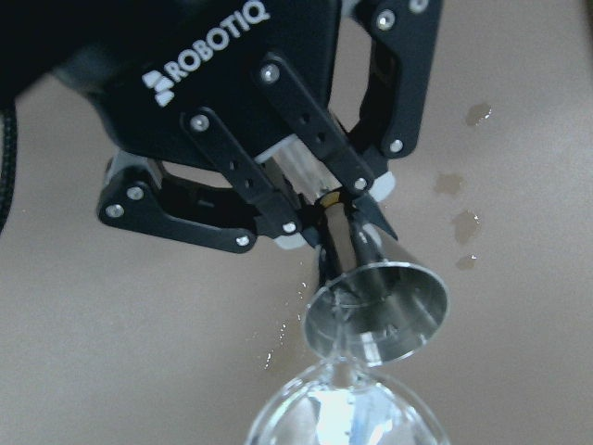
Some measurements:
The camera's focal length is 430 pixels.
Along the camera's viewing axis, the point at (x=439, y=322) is 14.0 centimetres out.
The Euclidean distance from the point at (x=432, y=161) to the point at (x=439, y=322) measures 19.4 centimetres.
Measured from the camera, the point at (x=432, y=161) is 31.1 centimetres away.
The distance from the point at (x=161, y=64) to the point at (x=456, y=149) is 24.1 centimetres.
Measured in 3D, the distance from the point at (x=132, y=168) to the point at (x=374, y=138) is 8.6 centimetres.
